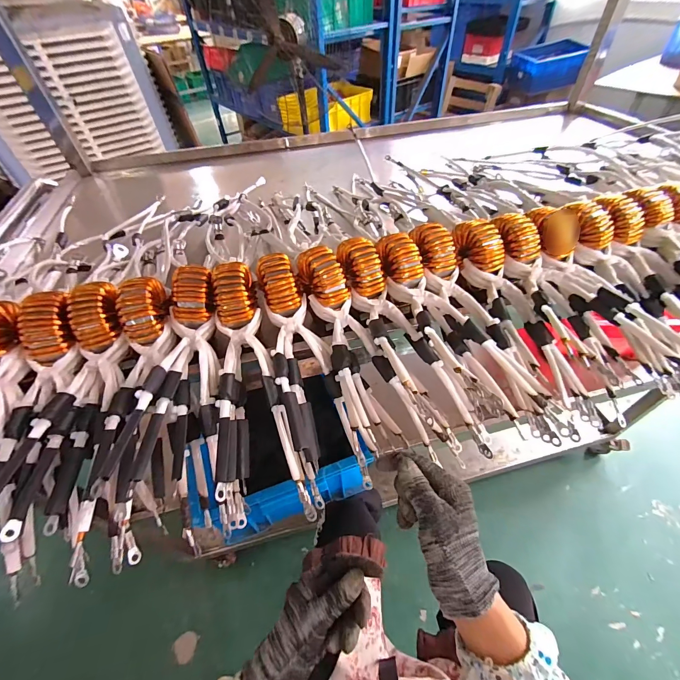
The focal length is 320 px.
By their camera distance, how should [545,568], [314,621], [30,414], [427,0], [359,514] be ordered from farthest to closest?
[427,0], [545,568], [359,514], [30,414], [314,621]

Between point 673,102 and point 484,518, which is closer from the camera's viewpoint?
point 484,518

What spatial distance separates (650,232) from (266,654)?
27.06 inches

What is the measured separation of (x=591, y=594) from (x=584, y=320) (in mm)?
1045

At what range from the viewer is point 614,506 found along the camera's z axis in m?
1.07

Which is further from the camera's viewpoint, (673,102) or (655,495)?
(673,102)

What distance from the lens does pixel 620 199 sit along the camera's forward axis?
1.425 ft

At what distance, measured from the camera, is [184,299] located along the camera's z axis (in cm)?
37.1

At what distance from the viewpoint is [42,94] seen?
2.438 feet

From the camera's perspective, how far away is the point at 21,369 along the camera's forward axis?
352 millimetres

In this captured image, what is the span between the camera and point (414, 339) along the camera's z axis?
357 mm

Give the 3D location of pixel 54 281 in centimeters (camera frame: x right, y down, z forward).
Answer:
(-37.9, -7.6, 44.3)

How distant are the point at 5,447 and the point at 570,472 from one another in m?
1.47

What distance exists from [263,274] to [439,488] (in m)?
0.29

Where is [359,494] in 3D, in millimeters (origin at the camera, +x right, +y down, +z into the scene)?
(38, 308, 630)

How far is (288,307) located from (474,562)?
0.31 m

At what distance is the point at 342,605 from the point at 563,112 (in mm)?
1384

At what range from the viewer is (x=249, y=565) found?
1.02m

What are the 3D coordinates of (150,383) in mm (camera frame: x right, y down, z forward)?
(-183, 43, 317)

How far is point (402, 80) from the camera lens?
231.5cm

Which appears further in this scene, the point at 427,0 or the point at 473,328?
the point at 427,0

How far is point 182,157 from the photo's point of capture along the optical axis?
949mm

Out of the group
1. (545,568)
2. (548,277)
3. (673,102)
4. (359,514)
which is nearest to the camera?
(548,277)
